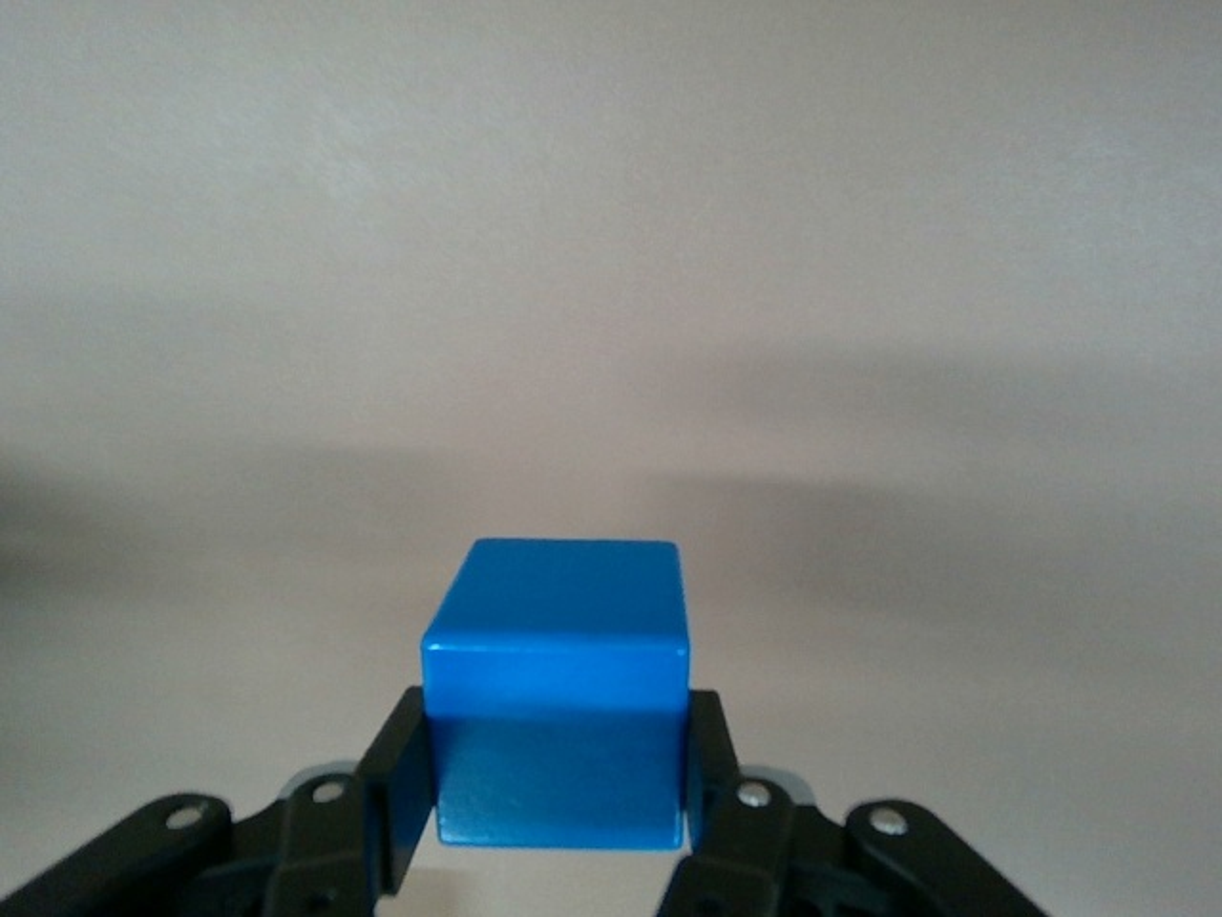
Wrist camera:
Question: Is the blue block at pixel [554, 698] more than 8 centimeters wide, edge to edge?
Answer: No.

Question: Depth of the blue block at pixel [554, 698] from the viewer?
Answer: Roughly 13.4 centimeters.

